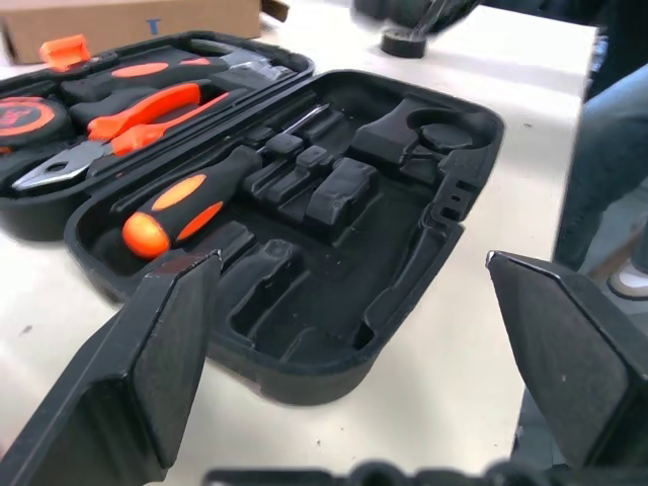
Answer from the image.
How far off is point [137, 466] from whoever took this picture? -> Looks like 6.4 cm.
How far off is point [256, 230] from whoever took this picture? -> Looks like 20.4 cm.
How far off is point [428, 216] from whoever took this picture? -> Looks like 18.3 cm.
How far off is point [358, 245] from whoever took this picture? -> Looks like 20.0 cm.
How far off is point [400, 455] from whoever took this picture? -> Looks like 13.3 cm.
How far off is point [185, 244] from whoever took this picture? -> Looks like 18.6 cm.
